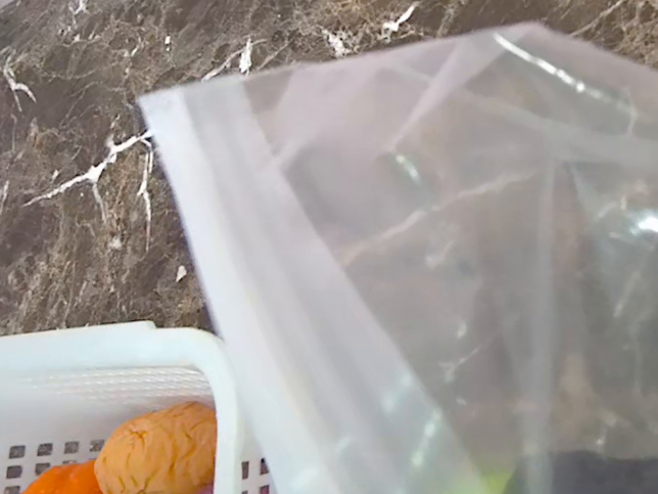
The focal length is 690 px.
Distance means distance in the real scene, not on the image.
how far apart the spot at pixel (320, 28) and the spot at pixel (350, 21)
2.6 cm
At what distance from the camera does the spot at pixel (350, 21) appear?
43.5 cm
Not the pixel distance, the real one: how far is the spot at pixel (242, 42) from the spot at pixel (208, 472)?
26.7 cm
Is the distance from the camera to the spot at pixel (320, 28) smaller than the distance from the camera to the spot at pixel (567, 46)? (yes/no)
No
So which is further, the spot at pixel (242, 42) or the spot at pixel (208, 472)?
The spot at pixel (242, 42)
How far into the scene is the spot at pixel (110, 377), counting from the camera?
38.0 cm
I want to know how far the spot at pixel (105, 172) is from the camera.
60.3 cm
